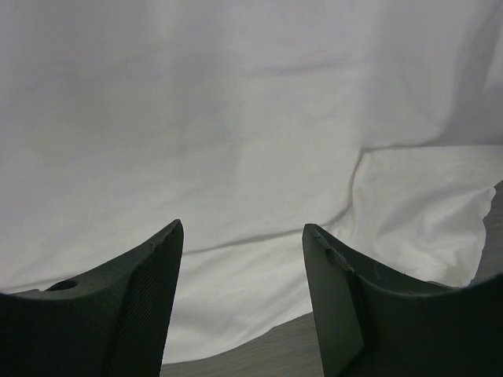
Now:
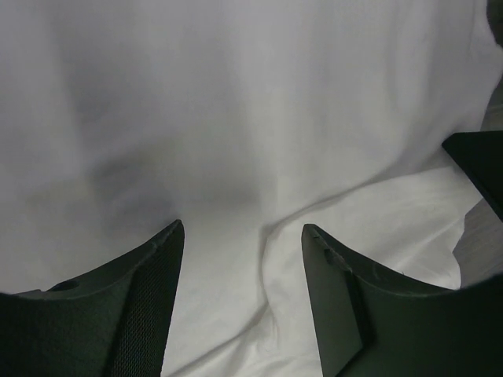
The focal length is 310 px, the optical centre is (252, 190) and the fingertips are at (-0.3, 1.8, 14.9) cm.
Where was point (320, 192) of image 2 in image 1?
[394, 140]
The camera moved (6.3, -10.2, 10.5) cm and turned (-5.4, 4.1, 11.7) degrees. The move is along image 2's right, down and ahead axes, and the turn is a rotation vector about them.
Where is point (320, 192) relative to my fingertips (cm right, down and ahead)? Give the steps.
Match in image 1: (394, 140)
Lens distortion: small
Without the rotation = (394, 140) rotated by (5.4, -4.1, -11.7) degrees = (355, 86)
Shift in y = 86 - 192 = -106 px
Pixels from centre = 86 - 190 = -104 px
Depth = (focal length · move down - pixels from centre · move ahead) / shift = (310 · (-10.2) - (-104) · 10.5) / (-106) = (-3162 - (-1092)) / (-106) = -2070 / (-106) = 19.5 cm
Right of the camera = (x - centre x) · depth / focal length = (320 - 252) · 19.5 / 310 = 4.3 cm
Down from the camera = (y - centre y) · depth / focal length = (192 - 190) · 19.5 / 310 = 0.1 cm
Offset = (right, down, depth) - fingertips = (4.3, 0.1, 19.5) - (-0.3, 1.8, 14.9) = (4.6, -1.7, 4.6) cm
Between the fingers? no
